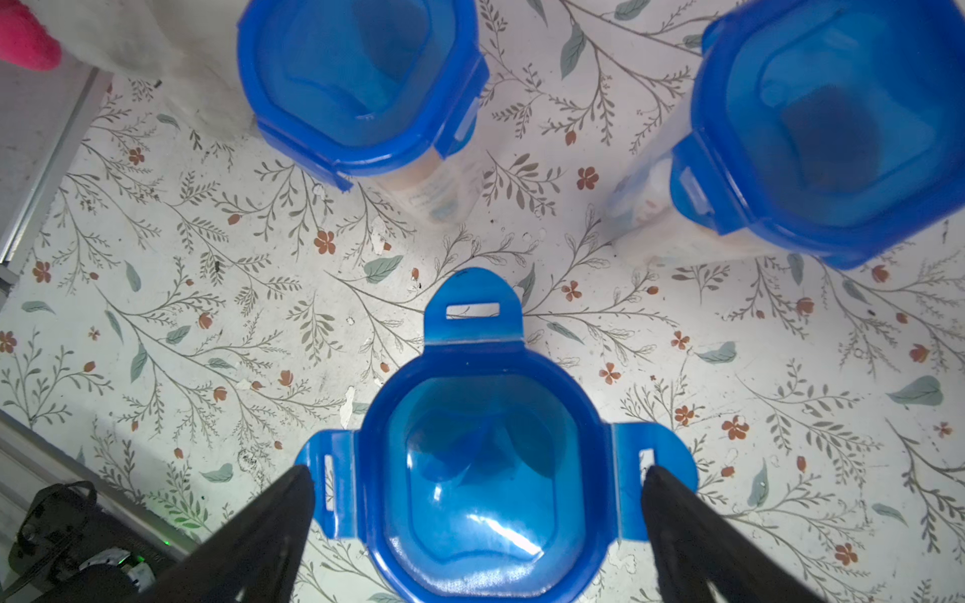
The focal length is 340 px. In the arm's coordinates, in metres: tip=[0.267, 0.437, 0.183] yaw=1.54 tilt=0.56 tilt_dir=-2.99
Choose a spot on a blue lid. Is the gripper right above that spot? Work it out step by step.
Blue lid: at (353, 93)
Going straight down, the gripper lands at: (485, 467)
Error right in the image ≈ -0.049 m
Error up in the image ≈ 0.121 m
Image right, in the arm's axes = (cos(yaw), sin(yaw)) = (cos(1.54), sin(1.54)) = (0.031, 1.000)
Image up, in the arm's axes = (-sin(yaw), cos(yaw)) = (-1.000, 0.031)
Move = error right * image right + error up * image up = -0.049 * (0.031, 1.000) + 0.121 * (-1.000, 0.031) = (-0.123, -0.045) m
Target = tip + move = (0.267, 0.437) + (-0.123, -0.045) = (0.144, 0.392) m
Distance to move = sqrt((-0.123)^2 + (-0.045)^2) = 0.131 m
Lined up (within 0.02 m)? 0.131 >= 0.02, so no
